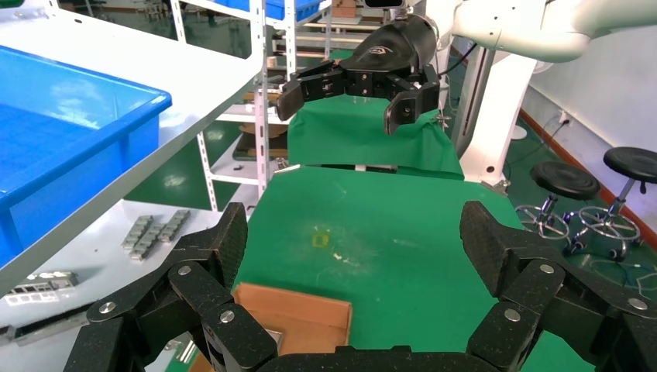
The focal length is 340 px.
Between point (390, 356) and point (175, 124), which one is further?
point (175, 124)

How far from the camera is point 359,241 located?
67.4 centimetres

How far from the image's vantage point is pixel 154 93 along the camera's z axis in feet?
1.237

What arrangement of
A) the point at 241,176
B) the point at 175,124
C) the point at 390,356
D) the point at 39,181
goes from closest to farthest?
the point at 390,356 → the point at 39,181 → the point at 175,124 → the point at 241,176

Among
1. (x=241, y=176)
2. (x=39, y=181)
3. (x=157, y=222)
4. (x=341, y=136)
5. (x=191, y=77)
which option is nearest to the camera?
(x=39, y=181)

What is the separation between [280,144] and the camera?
168.7 centimetres

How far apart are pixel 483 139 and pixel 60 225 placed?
187.0 cm

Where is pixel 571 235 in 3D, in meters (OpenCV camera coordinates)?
(1.408, 0.266, 1.945)

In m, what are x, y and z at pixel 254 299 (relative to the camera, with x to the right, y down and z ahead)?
(-0.116, 0.169, 0.520)

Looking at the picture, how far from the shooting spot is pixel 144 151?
365mm

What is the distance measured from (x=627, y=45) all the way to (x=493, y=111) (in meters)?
1.355

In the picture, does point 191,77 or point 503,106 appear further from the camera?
point 503,106

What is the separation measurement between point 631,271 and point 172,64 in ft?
7.503

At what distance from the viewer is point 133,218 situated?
872mm

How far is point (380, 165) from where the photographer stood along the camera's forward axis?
1.409 m

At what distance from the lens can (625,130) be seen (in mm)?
2168

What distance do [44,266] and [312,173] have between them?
2.062ft

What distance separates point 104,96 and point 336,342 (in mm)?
439

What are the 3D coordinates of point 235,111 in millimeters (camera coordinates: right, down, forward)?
(-416, -349, 1499)

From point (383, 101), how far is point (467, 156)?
742 mm

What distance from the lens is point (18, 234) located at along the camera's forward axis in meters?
0.237

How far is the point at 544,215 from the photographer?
1886mm

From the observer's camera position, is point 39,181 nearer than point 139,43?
Yes
